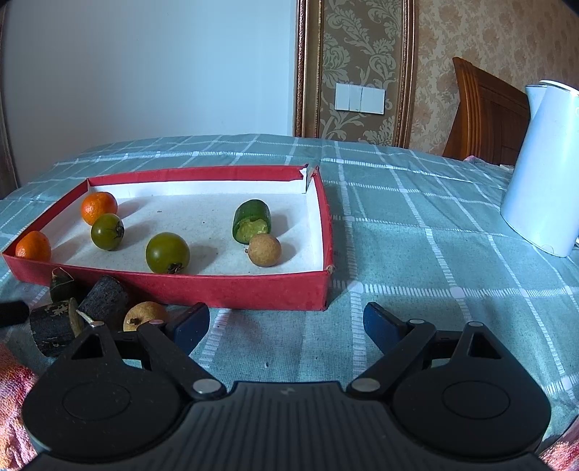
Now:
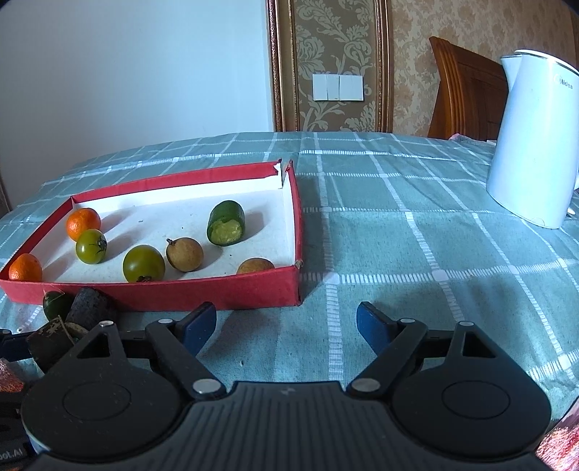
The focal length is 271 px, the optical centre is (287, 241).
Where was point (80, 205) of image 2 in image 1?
[96, 188]
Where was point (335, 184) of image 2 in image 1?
[357, 194]
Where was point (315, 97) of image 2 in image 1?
[336, 106]
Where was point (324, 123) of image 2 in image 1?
[343, 133]
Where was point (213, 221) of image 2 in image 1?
[241, 219]
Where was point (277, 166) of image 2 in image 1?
[303, 170]
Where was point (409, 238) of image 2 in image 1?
[428, 253]
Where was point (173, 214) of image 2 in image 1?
[194, 207]
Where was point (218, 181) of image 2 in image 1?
[242, 179]
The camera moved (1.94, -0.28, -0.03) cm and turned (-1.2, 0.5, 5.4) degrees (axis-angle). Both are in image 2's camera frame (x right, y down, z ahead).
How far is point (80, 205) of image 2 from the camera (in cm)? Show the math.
In image 1: (96, 188)
Lens distortion: too large to triangulate
Depth: about 30.6 cm
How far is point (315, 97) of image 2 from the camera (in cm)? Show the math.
In image 1: (336, 106)
Lens distortion: too large to triangulate
Depth: about 76.4 cm
